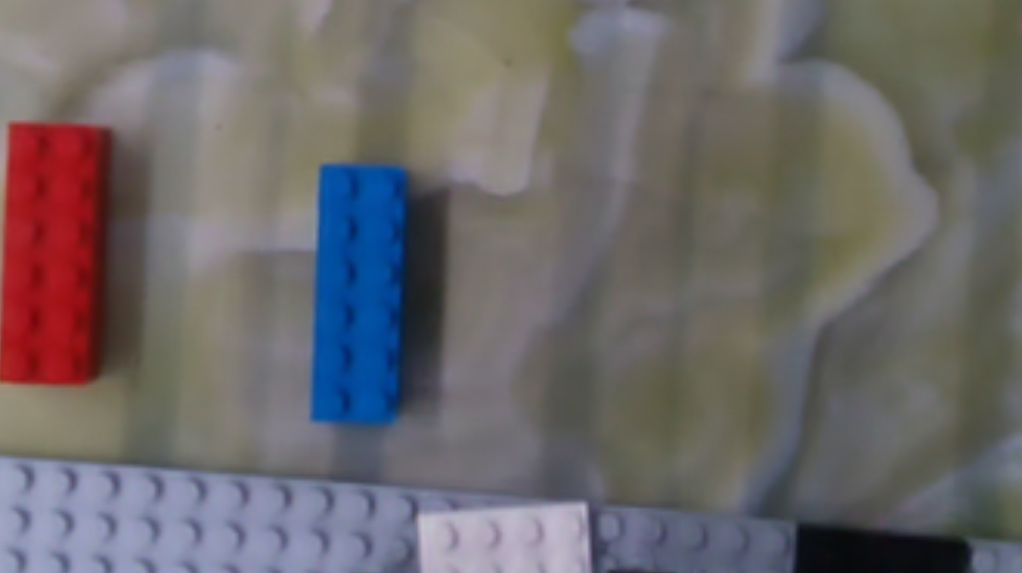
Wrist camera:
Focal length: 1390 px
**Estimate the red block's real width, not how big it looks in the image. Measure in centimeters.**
1.8

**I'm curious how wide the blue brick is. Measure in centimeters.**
1.5

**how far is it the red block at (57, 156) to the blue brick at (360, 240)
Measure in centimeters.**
5.7

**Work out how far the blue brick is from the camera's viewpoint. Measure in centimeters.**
25.6

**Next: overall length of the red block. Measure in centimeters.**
4.6

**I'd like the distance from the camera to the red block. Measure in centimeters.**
25.5

